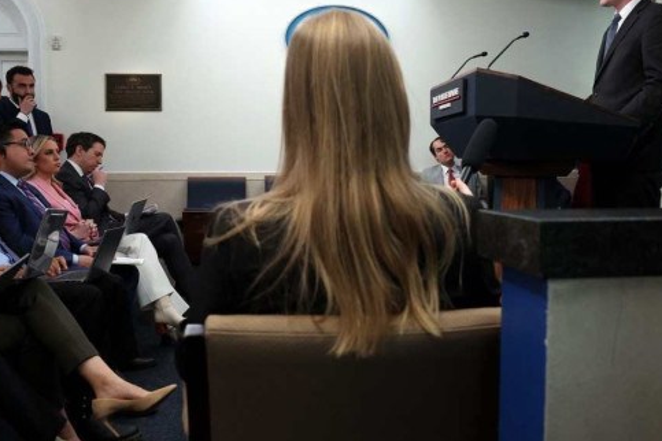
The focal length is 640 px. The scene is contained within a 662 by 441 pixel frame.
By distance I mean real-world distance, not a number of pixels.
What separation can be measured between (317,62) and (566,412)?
0.53 metres

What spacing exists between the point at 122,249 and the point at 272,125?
2415 mm

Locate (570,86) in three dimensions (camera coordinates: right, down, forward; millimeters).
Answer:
(2052, -1142, 5383)

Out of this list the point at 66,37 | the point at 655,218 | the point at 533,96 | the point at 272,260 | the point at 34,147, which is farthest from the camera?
the point at 66,37

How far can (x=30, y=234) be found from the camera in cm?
270

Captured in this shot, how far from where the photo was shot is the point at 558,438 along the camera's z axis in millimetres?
637

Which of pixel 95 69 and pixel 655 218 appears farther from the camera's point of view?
pixel 95 69

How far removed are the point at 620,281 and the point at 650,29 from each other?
4.43ft

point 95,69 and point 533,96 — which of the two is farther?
point 95,69

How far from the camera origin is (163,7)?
5.11 m

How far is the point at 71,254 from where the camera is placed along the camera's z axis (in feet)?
9.64

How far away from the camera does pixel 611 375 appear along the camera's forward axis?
0.64 metres

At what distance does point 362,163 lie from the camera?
86 cm

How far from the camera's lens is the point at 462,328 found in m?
0.71

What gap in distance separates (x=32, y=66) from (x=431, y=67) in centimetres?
318

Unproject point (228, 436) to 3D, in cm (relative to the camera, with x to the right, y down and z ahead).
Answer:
(-11, 24, 72)

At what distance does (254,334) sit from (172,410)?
1.84 metres

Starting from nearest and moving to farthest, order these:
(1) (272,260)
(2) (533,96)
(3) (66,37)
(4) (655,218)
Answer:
(4) (655,218) → (1) (272,260) → (2) (533,96) → (3) (66,37)

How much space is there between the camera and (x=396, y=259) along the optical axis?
81 cm

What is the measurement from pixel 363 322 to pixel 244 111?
473cm

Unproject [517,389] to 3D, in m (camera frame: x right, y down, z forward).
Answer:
(0.20, 0.18, 0.68)

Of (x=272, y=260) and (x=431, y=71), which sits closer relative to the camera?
(x=272, y=260)

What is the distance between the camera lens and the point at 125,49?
5106 mm
